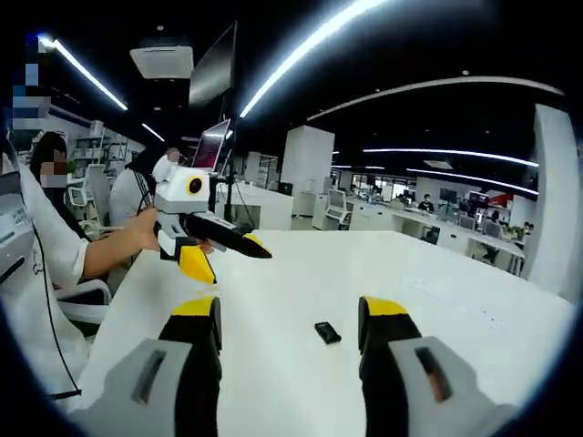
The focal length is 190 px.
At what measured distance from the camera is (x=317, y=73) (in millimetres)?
2557

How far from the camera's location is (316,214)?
14.329ft

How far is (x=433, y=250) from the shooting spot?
75.1 cm

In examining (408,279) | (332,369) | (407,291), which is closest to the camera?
(332,369)

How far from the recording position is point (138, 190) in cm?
101.2

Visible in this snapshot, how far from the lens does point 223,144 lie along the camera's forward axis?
2.478 feet

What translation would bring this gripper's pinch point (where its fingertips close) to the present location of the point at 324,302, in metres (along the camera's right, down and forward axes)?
(0.049, 0.092, 0.194)

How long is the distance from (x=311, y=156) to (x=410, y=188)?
2.962 m

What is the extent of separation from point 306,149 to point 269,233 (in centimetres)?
449.5

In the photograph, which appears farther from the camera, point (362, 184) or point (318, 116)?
point (362, 184)

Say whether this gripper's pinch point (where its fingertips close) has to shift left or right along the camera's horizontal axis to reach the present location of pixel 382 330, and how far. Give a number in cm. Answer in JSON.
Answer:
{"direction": "right", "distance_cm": 3.1}

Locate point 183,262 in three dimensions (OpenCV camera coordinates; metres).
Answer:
(-0.124, 0.048, 0.195)

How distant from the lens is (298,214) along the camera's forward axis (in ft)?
16.064

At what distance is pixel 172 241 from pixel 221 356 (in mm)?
145

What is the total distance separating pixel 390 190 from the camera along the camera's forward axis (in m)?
4.827

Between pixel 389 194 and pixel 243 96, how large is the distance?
4530 mm

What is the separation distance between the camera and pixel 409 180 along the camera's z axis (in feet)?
15.372

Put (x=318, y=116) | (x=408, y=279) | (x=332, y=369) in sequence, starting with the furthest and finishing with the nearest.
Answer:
(x=318, y=116)
(x=408, y=279)
(x=332, y=369)

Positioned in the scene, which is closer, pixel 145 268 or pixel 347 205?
pixel 145 268

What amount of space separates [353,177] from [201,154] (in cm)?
534.8

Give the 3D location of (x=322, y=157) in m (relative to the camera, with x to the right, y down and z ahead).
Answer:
(0.853, -1.715, 4.961)

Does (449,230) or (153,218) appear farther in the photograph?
(449,230)

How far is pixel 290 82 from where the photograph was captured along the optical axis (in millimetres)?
2995

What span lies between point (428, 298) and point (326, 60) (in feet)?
10.446

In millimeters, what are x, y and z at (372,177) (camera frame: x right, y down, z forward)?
(2420, -1309, 5332)

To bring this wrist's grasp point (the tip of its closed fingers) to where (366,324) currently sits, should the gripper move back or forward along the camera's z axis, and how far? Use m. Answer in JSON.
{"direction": "back", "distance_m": 0.045}

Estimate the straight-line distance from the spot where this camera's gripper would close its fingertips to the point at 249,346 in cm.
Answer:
13.0
